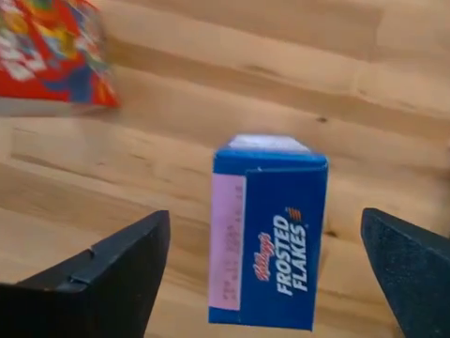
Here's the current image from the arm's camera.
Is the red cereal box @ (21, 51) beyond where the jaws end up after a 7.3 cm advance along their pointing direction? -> no
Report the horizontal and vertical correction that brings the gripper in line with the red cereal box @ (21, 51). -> It needs 10.9 cm to the left and 5.8 cm up.
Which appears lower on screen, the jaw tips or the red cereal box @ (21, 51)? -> In the image, the jaw tips appear lower than the red cereal box @ (21, 51).
